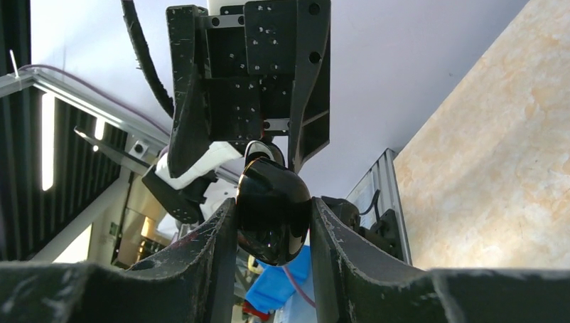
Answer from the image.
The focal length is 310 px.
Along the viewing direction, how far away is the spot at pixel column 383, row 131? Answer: 73.5 cm
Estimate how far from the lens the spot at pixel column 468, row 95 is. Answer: 53.4 cm
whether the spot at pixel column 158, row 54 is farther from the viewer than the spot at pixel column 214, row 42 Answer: Yes
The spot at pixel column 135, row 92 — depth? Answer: 79.5 cm
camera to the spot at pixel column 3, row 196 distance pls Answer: 270.8 cm
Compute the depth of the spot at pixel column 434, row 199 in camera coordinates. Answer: 48.8 cm
